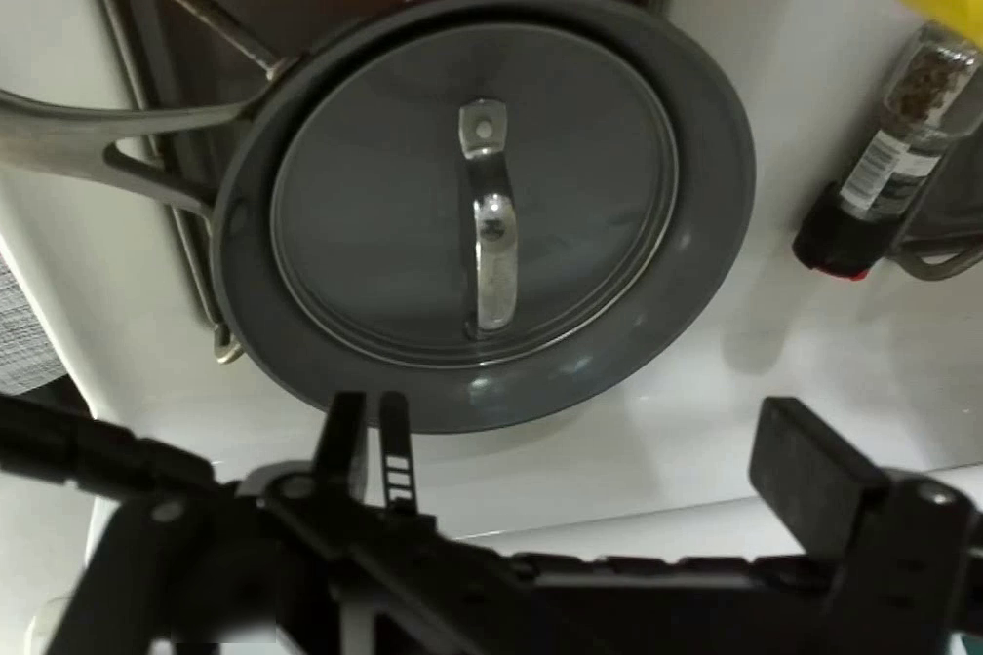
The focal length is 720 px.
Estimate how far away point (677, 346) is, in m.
0.44
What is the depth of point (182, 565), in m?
0.10
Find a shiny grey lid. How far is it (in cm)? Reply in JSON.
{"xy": [375, 235], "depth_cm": 28.5}
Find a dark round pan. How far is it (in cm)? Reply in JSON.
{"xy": [505, 393], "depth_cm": 34.4}
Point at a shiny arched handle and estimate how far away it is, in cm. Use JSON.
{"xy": [484, 115], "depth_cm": 24.6}
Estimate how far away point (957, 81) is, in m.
0.30
